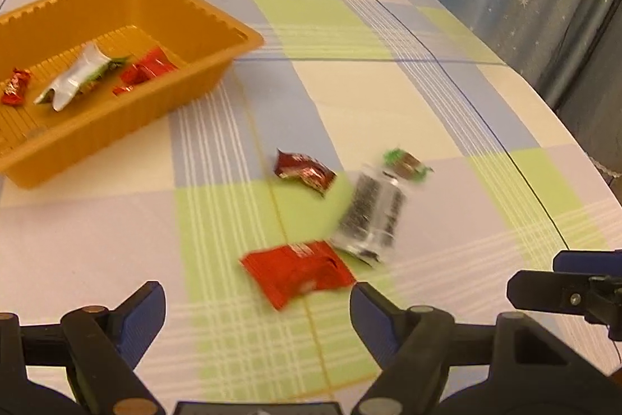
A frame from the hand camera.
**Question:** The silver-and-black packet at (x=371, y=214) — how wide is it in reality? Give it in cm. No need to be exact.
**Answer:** Approx. 4 cm.

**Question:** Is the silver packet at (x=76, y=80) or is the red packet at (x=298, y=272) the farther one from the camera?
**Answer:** The silver packet.

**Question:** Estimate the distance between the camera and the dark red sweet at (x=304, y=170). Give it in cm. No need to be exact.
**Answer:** Approx. 34 cm.

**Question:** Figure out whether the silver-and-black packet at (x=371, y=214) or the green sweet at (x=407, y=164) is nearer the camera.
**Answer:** The silver-and-black packet.

